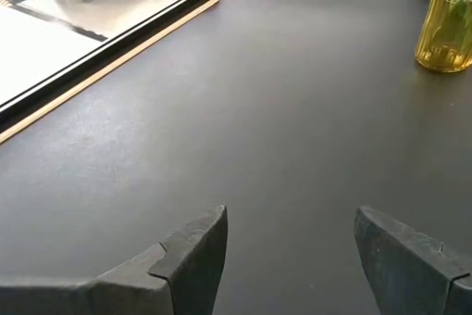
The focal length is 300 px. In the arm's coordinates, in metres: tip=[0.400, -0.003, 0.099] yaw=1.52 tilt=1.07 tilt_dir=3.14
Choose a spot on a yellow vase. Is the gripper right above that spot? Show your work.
Yellow vase: at (460, 18)
Going straight down, the gripper lands at: (298, 312)
Offset right in the picture ~ 0.169 m
Offset up in the picture ~ 0.237 m
Picture right, in the arm's axes = (cos(yaw), sin(yaw)) = (cos(1.52), sin(1.52)) = (0.051, 0.999)
Picture up, in the arm's axes = (-sin(yaw), cos(yaw)) = (-0.999, 0.051)
Move = offset right * picture right + offset up * picture up = 0.169 * (0.051, 0.999) + 0.237 * (-0.999, 0.051) = (-0.228, 0.181) m
Target = tip + move = (0.400, -0.003) + (-0.228, 0.181) = (0.172, 0.178) m
Length of the move = sqrt((-0.228)**2 + 0.181**2) = 0.291 m
Lined up (within 0.02 m)? 0.291 >= 0.02, so no
